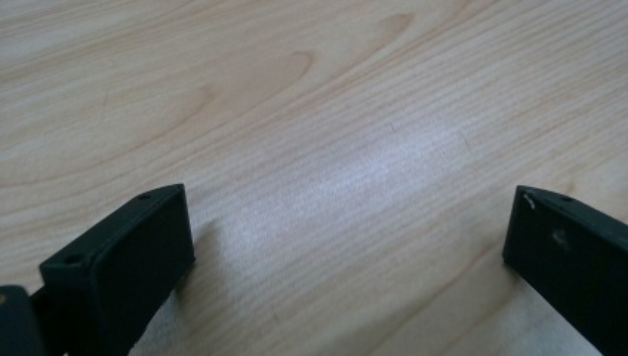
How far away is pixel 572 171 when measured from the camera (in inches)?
4.27

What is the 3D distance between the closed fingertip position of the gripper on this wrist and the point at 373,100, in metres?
0.040

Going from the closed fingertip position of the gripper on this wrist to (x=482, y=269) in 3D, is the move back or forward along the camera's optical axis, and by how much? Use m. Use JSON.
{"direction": "back", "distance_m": 0.019}

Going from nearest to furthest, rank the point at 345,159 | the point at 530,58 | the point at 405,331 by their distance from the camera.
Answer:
1. the point at 405,331
2. the point at 345,159
3. the point at 530,58

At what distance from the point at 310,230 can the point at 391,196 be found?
0.029 metres

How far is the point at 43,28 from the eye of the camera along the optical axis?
0.455 ft

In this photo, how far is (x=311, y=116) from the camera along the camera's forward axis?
118 millimetres

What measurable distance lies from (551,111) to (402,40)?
6.4cm

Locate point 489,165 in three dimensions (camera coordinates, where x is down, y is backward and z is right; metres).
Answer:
(-0.004, -0.109, 0.060)

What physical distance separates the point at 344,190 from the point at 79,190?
87 millimetres

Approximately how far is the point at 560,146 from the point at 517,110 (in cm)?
1.9

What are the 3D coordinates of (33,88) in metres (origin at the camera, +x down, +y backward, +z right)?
(-0.035, -0.124, -0.109)

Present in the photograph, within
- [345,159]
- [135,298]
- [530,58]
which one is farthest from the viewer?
[530,58]

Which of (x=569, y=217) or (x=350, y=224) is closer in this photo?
(x=569, y=217)

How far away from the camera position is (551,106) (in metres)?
0.121

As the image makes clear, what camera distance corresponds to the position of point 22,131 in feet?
0.377

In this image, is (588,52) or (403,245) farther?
(588,52)

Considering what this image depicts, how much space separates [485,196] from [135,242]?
100 millimetres

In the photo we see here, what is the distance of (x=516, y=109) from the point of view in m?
0.120

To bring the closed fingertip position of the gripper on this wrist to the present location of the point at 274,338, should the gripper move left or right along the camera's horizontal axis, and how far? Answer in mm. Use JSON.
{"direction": "left", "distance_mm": 20}

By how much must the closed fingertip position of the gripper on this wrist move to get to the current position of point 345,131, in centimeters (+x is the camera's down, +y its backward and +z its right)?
(-2.4, -0.2, 0.2)

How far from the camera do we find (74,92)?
0.403ft

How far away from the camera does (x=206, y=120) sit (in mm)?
117

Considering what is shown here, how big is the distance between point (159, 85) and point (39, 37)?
2.47 inches

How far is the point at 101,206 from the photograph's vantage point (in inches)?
4.02

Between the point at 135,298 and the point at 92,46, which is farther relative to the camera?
the point at 92,46

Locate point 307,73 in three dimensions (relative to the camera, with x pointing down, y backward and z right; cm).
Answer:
(-4.2, -12.8, -0.3)
